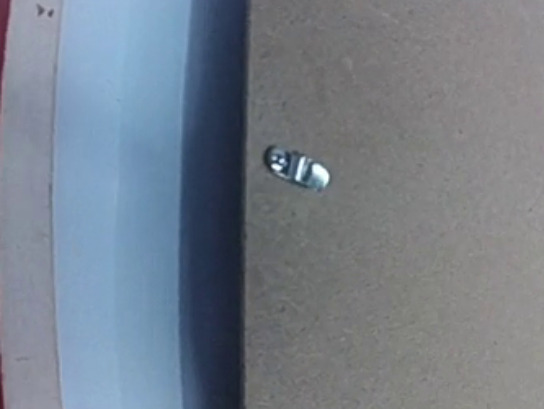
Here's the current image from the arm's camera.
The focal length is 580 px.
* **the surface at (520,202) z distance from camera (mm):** 255
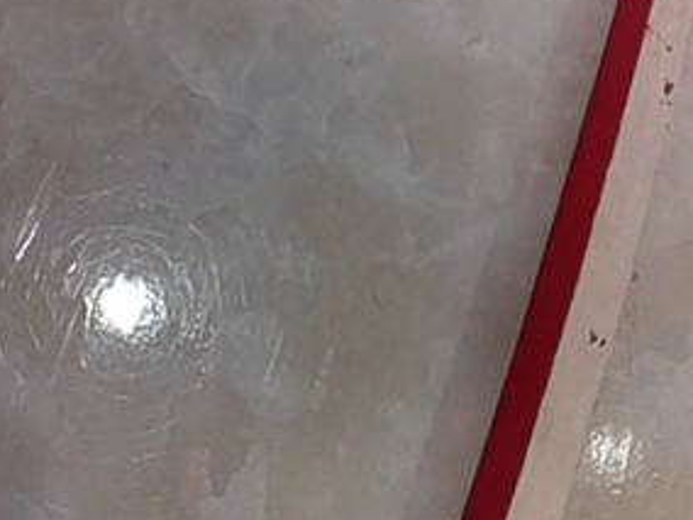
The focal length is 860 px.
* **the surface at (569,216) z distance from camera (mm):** 222
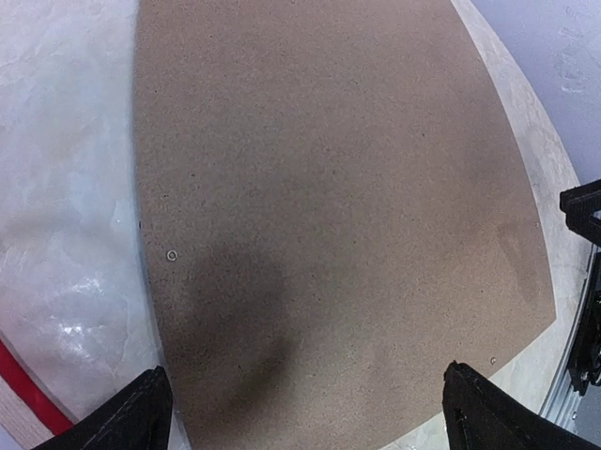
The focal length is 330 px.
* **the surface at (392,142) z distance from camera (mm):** 187
